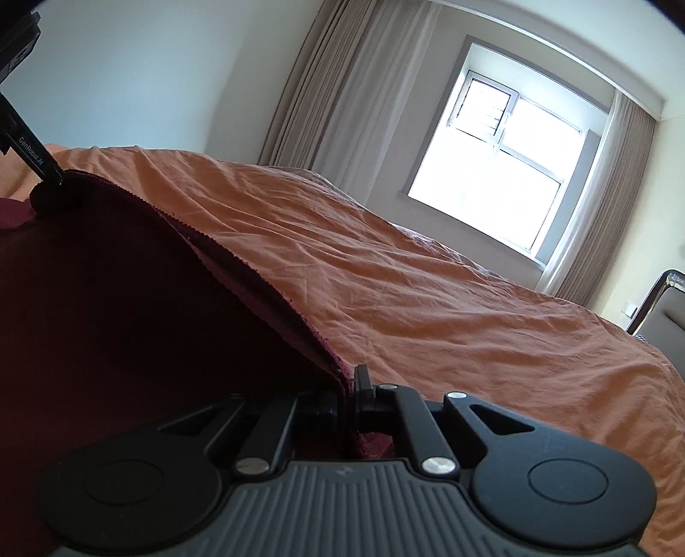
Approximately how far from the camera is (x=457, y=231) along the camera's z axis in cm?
258.0

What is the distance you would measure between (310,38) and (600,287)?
336.7cm

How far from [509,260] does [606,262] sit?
0.904 metres

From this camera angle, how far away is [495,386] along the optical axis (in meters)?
0.331

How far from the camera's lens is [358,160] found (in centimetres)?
251.6

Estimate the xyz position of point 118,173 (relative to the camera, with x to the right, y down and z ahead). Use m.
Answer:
(-0.402, -0.225, 0.427)

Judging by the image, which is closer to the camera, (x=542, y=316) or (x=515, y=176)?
(x=542, y=316)

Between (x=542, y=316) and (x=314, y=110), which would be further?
(x=314, y=110)

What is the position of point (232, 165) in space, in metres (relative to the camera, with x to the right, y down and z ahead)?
(-0.272, -0.326, 0.688)

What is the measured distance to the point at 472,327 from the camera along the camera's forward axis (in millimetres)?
440

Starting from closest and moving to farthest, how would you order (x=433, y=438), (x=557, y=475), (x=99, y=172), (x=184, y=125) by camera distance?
1. (x=557, y=475)
2. (x=433, y=438)
3. (x=99, y=172)
4. (x=184, y=125)

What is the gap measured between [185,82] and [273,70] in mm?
954

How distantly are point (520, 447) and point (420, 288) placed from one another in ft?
1.458

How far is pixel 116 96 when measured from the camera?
1.149 m

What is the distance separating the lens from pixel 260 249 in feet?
1.297

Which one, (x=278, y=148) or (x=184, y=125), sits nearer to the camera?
(x=184, y=125)

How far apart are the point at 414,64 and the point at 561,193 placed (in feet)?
5.961

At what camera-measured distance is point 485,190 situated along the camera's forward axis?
2743mm

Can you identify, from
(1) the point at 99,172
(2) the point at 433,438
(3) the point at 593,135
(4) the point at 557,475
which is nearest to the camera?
(4) the point at 557,475

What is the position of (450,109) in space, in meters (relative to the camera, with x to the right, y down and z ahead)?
(0.918, -1.671, 2.328)

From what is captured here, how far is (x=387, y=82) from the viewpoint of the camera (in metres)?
2.230

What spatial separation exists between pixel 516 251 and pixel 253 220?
2.577 meters

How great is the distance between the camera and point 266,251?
1.307 ft
